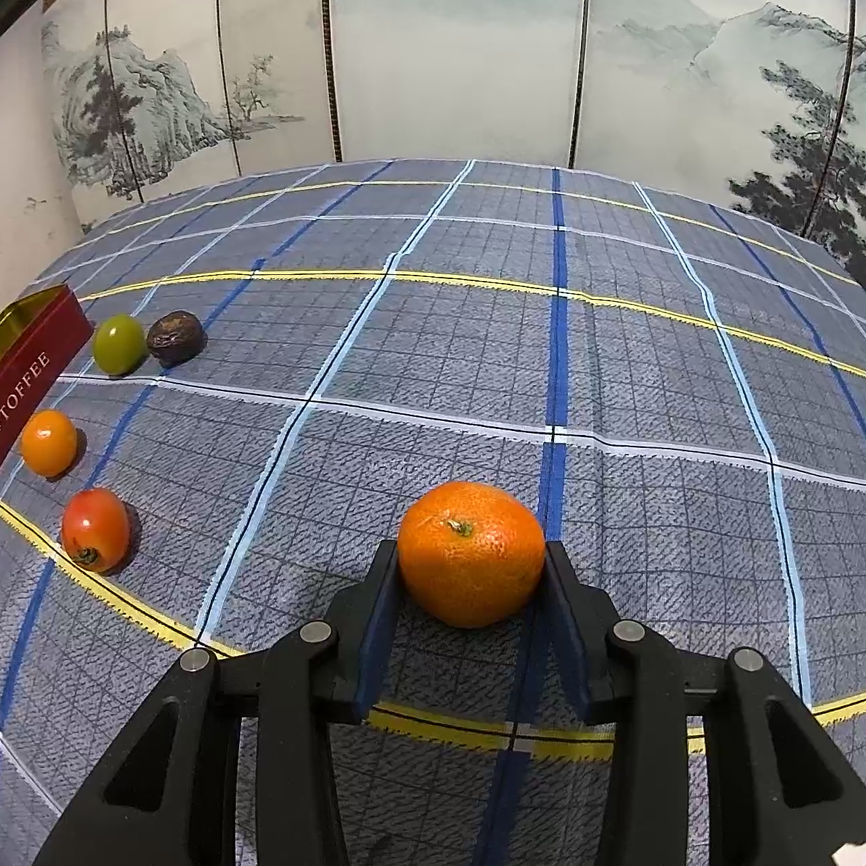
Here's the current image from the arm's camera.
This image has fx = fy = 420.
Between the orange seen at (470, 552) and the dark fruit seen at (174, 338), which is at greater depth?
the dark fruit
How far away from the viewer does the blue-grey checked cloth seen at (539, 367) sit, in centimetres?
approximately 18.4 cm
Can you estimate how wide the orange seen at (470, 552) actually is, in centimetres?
approximately 3.7 cm
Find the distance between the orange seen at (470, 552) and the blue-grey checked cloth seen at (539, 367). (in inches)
approximately 4.4 in
